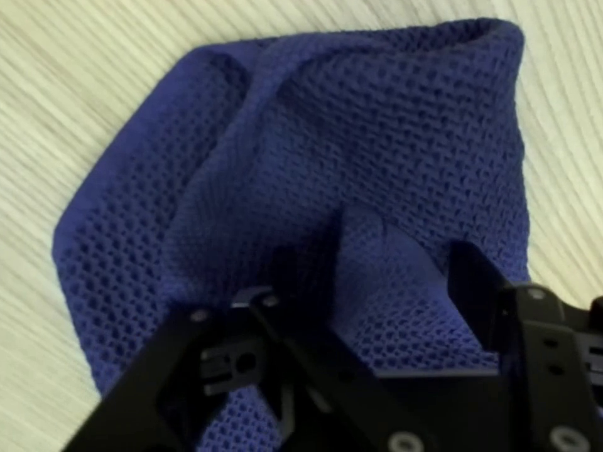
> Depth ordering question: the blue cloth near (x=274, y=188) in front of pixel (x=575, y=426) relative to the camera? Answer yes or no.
no
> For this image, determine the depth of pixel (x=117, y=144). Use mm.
155mm or so.
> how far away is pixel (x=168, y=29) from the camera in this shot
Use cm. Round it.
Maybe 15cm.
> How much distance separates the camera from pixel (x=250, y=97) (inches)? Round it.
Estimated at 5in.
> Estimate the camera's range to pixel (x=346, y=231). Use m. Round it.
Roughly 0.16m from the viewpoint.
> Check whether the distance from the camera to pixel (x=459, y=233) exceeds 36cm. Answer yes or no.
no
